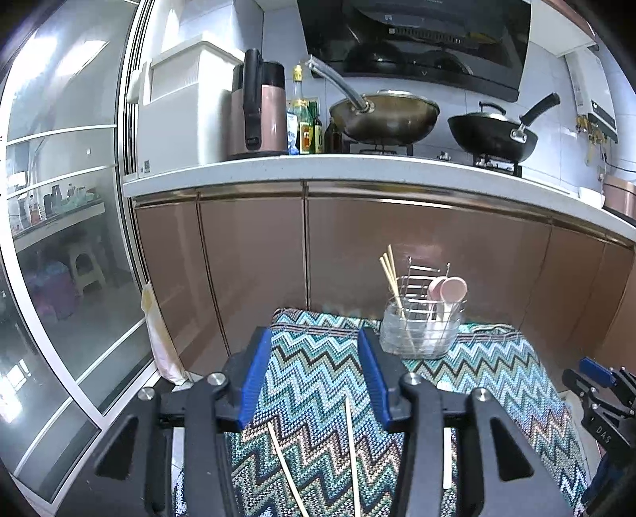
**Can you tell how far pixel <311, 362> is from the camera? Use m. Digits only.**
0.406

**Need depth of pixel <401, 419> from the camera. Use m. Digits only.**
0.061

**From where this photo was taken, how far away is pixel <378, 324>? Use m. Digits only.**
0.507

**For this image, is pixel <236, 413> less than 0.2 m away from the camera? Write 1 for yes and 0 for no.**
1

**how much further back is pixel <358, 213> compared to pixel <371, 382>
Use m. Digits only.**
0.357

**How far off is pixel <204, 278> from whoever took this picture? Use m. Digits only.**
0.590

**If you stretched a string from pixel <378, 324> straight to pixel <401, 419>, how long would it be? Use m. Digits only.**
0.465

